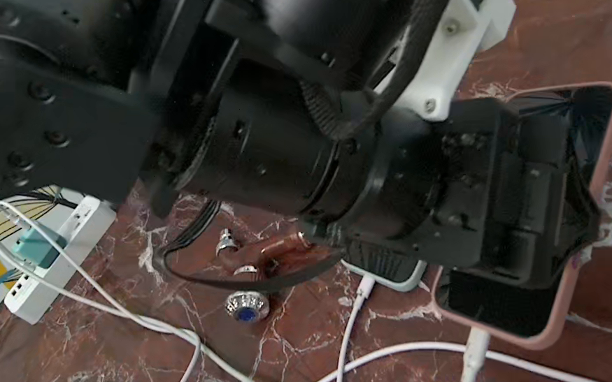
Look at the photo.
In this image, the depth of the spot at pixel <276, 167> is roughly 162 millimetres.
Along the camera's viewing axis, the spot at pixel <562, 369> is 298 millimetres out.
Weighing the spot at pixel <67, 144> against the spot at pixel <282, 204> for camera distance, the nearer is the spot at pixel <67, 144>.
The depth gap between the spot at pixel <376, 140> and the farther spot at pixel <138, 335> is 313 millimetres.
